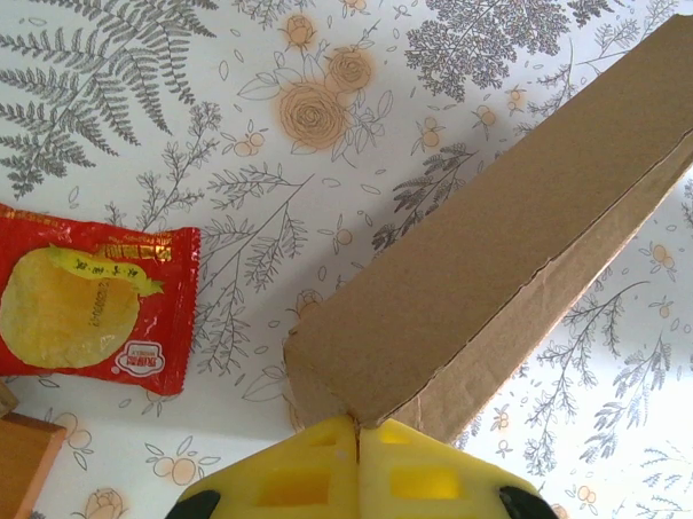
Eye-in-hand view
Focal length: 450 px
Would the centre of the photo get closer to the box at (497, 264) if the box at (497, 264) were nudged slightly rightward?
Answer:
no
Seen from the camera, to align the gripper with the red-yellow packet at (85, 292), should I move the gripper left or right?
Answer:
left
